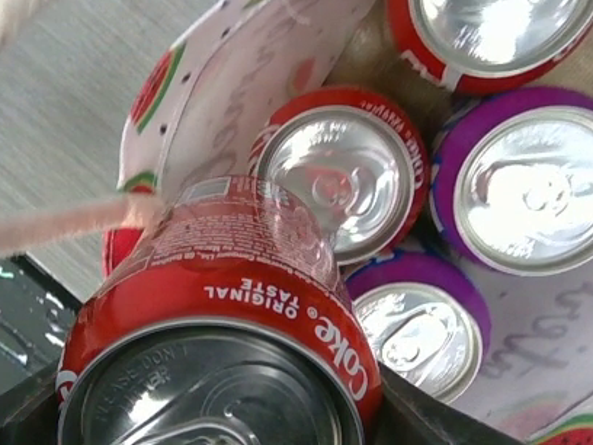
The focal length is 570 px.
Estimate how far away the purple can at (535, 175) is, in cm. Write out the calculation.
Real size ≈ 6.0 cm
Edges: (535, 87), (535, 275)
Size in pixels = 275 - 87 = 188 px
Depth = focal length * real size / size in pixels = 570 * 6.0 / 188 = 18.2 cm
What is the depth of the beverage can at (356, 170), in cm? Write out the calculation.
Real size ≈ 5.9 cm
Edges: (292, 102), (409, 228)
Size in pixels = sqrt((409 - 292)^2 + (228 - 102)^2) = 172 px
Depth = focal length * real size / size in pixels = 570 * 5.9 / 172 = 19.6 cm
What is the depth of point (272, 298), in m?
0.10
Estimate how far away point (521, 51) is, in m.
0.17
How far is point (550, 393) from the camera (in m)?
0.21
